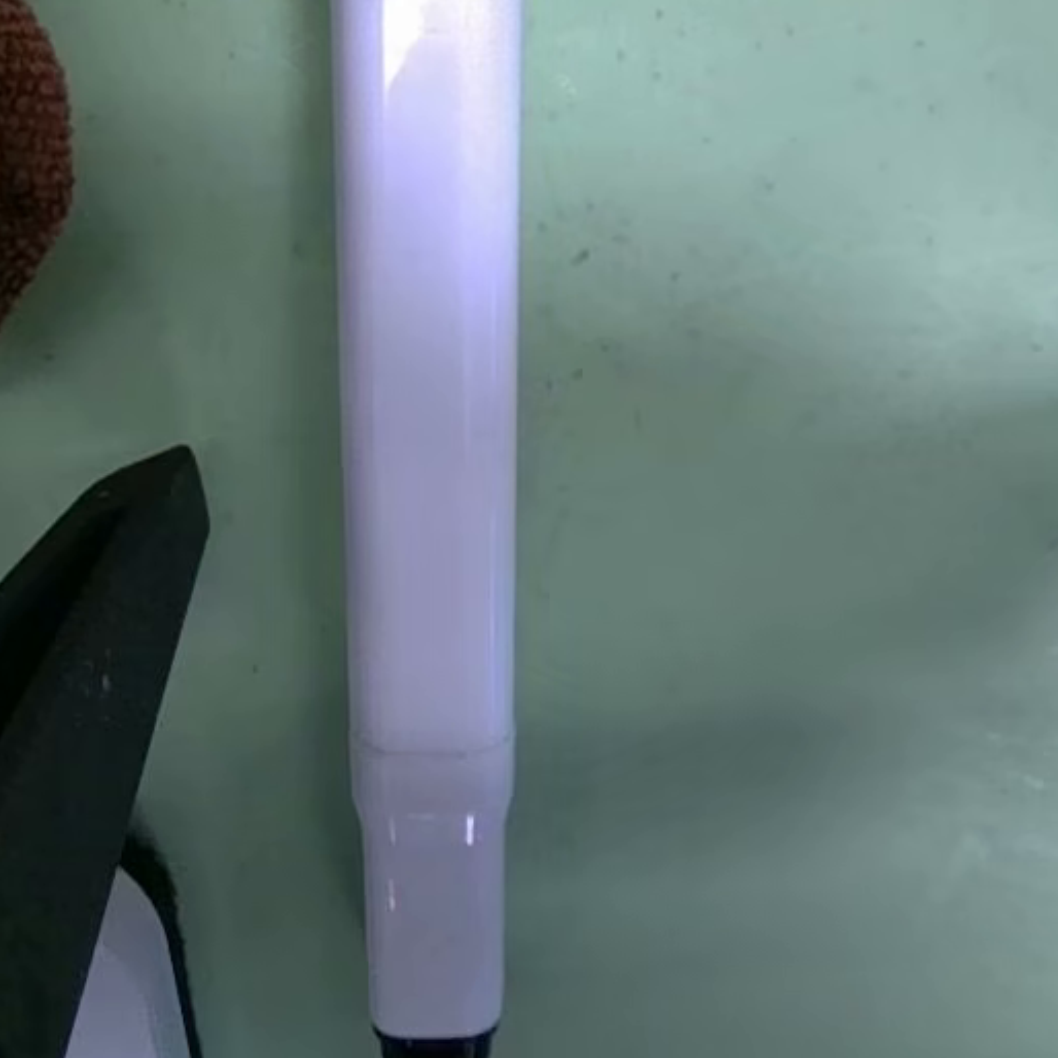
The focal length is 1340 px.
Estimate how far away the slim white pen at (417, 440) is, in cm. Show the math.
Real size ≈ 1.5 cm
Opposite edges: (342, 440), (515, 440)
Size in the image = 515 − 342 = 173 px
Distance from the camera = focal length × real size ÷ size in the image = 1340 × 1.5 ÷ 173 = 11.6 cm
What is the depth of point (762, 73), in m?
0.12
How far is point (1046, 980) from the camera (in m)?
0.15
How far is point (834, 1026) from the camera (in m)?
0.15
